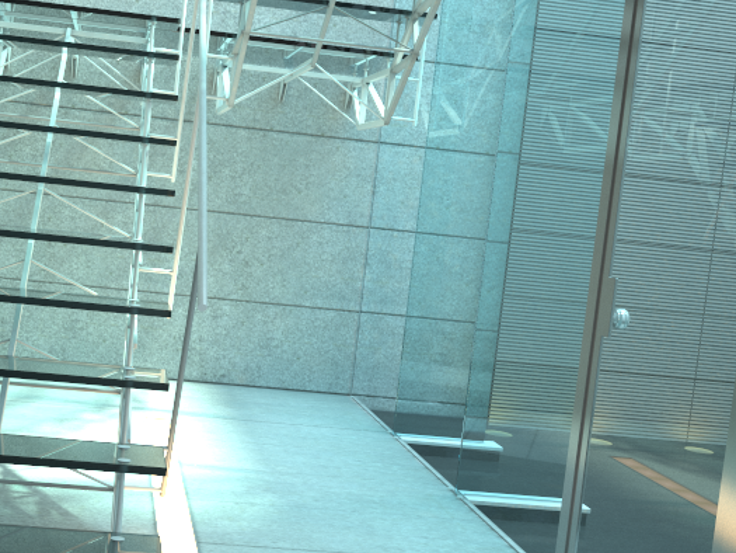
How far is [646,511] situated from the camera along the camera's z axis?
274cm

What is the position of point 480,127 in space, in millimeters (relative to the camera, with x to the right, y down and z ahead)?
(377, -507, 4278)

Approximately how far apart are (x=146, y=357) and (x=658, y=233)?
3.41 metres

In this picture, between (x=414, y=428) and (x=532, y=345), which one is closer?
(x=532, y=345)

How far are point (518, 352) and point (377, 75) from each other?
6.24ft

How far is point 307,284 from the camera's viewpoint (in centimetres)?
589

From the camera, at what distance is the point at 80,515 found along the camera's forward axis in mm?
3304

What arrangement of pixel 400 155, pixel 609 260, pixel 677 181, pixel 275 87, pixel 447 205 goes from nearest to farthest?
pixel 677 181
pixel 609 260
pixel 447 205
pixel 400 155
pixel 275 87

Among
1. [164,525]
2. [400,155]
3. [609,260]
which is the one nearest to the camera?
[609,260]

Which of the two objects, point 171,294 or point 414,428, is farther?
point 414,428

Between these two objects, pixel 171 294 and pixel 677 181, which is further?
pixel 171 294

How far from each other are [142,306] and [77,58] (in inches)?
102

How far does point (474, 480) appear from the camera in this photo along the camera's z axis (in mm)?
3950

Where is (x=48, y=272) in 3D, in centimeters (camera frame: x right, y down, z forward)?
(-148, -2, 564)

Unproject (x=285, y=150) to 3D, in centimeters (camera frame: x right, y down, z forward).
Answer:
(-39, -59, 582)

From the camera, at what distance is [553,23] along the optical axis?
3661mm

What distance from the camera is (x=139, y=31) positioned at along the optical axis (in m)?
4.94

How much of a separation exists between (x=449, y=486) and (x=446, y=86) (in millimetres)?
1531

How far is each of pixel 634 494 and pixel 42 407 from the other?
267cm

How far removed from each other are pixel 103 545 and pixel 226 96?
2584 millimetres

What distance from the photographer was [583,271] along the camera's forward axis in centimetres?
324

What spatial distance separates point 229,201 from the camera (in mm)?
5785

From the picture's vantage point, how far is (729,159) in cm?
255
